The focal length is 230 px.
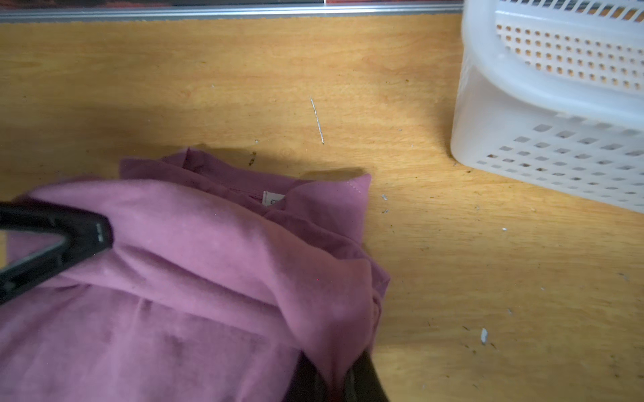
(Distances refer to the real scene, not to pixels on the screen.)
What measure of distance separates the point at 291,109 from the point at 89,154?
0.188 meters

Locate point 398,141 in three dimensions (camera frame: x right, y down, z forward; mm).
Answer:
(67, -49, 202)

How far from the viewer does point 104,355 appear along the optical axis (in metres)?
0.110

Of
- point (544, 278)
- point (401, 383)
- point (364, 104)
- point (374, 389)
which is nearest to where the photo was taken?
point (374, 389)

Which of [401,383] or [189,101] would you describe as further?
[189,101]

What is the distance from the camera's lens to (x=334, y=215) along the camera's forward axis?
17.0cm

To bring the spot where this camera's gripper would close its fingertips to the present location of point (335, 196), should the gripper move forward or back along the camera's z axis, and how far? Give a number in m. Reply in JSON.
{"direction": "forward", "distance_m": 0.077}

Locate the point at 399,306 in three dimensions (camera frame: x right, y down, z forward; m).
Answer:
(0.052, 0.068, 0.154)

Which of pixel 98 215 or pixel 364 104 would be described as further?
pixel 364 104

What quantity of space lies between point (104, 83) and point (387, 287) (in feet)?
1.105

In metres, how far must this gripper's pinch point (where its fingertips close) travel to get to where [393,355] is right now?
0.078

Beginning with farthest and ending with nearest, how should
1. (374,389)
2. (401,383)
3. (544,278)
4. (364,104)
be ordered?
(364,104) → (544,278) → (401,383) → (374,389)

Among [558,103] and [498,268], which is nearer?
[558,103]

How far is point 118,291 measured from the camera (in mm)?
121

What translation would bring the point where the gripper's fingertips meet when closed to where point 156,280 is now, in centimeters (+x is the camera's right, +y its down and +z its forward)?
(-8.6, -1.2, 1.9)

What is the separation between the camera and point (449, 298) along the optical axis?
0.511 feet

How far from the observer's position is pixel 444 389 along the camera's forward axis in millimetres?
137

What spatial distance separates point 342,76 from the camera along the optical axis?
0.770 feet

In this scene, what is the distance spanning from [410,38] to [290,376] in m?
0.313

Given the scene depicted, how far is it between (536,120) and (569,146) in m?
0.028

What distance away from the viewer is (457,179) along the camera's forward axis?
18.8cm

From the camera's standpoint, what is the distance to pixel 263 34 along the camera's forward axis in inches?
10.41

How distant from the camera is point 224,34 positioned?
0.873 ft

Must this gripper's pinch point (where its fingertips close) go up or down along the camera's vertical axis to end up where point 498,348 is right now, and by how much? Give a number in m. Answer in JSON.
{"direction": "down", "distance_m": 0.039}

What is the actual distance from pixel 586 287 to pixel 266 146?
0.853 feet

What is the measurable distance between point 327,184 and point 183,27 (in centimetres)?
27.1

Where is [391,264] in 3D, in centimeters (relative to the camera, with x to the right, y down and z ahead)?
(5.0, 4.4, 16.4)
